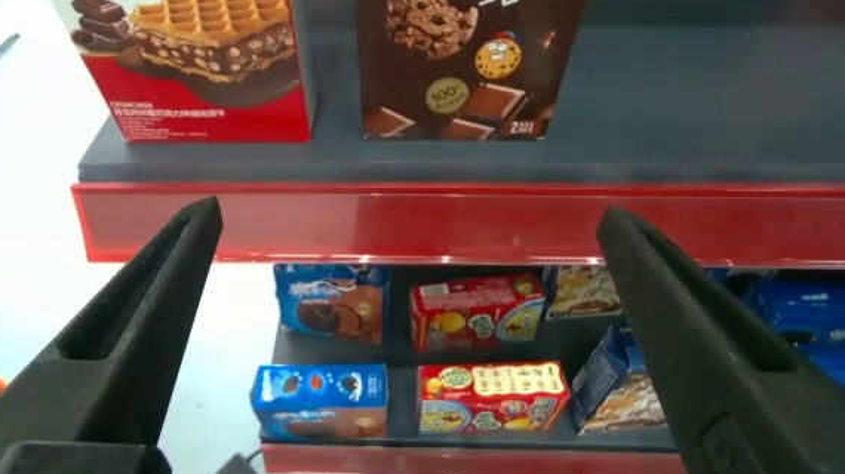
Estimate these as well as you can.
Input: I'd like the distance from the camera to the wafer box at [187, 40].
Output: Somewhere near 20.4 cm.
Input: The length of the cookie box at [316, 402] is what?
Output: It's about 13.3 cm long.
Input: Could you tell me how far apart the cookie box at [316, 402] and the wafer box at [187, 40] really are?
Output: That's roughly 36.5 cm.
